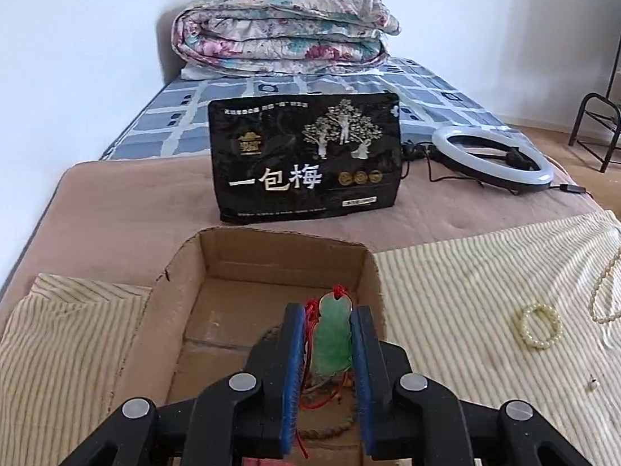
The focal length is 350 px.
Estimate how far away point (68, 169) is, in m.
0.479
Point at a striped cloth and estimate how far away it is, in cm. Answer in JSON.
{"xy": [68, 333], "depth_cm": 26.1}
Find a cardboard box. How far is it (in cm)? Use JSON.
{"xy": [228, 284], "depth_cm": 33.2}
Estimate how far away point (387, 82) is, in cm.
107.3
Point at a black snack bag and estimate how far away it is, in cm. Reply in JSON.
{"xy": [288, 157], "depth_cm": 40.9}
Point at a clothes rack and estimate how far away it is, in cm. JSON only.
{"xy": [613, 121], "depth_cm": 144.7}
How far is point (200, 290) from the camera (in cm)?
32.1
